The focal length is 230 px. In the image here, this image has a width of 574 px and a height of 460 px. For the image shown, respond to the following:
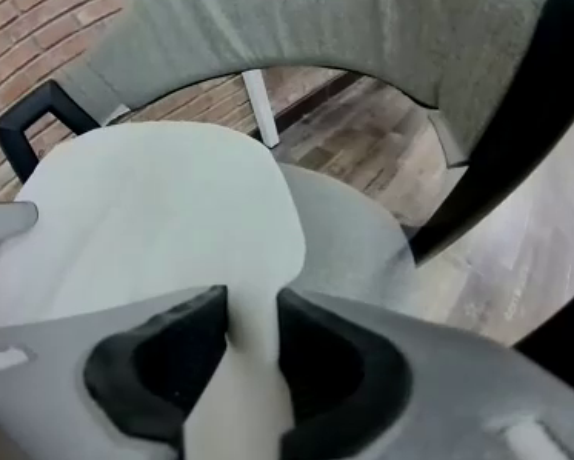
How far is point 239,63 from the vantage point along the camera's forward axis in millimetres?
260

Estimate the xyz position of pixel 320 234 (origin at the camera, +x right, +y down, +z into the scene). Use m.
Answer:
(0.032, 0.005, 0.224)

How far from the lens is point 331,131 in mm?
967

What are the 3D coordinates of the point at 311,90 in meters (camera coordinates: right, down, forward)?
(0.140, -0.667, 0.998)

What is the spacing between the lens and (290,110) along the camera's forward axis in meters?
0.970

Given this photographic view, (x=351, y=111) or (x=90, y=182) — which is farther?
(x=351, y=111)

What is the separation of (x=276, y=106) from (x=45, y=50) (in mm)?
860

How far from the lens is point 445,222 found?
0.627ft

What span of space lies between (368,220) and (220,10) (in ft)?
1.018

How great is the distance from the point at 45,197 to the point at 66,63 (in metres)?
0.527

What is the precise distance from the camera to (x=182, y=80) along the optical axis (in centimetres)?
27.4

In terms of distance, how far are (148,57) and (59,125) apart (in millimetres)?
467

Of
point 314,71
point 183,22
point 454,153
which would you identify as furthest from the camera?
point 314,71

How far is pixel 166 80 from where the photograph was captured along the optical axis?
26.6cm

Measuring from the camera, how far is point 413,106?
98.1 centimetres

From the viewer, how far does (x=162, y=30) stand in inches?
8.28

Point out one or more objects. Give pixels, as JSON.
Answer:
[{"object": "cushion", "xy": [150, 217]}]

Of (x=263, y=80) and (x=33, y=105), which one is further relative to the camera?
(x=263, y=80)
